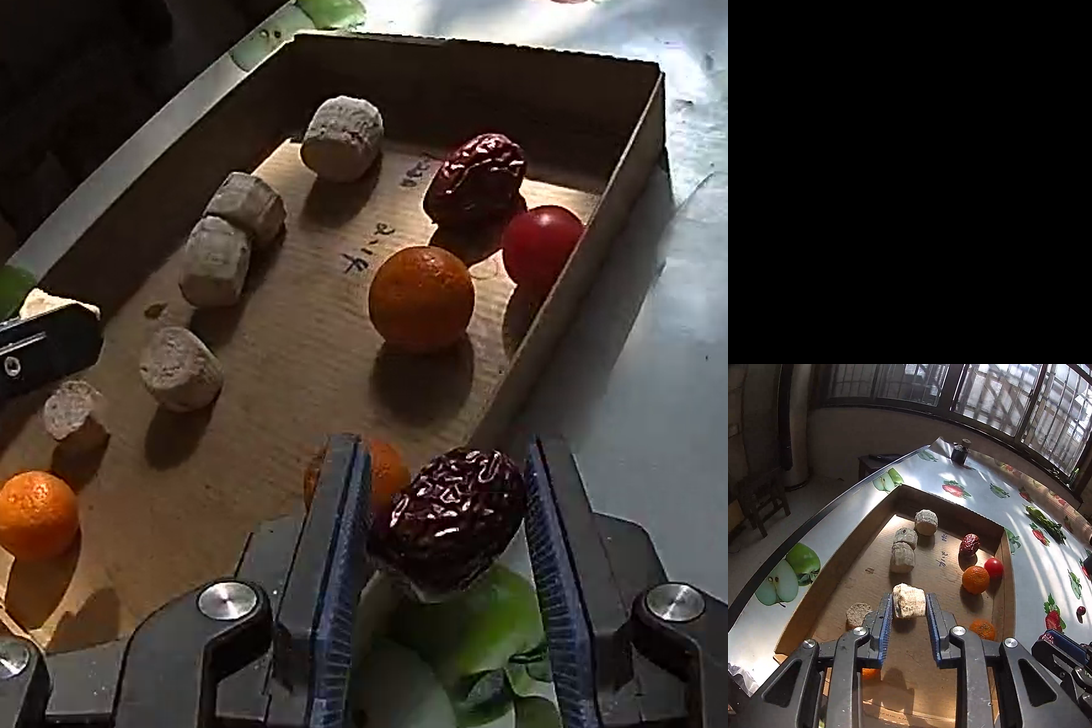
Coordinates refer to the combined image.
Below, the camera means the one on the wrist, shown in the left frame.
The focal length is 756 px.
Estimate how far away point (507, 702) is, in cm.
17.3
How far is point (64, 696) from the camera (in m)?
0.06
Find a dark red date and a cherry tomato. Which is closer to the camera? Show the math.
Dark red date: at (447, 514), depth: about 10.9 cm
Cherry tomato: at (543, 245), depth: about 25.0 cm
Comparison: 10.9 < 25.0
Closer to the camera: dark red date
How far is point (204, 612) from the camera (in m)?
0.08
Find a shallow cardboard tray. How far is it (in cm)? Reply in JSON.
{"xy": [623, 175], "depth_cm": 25.4}
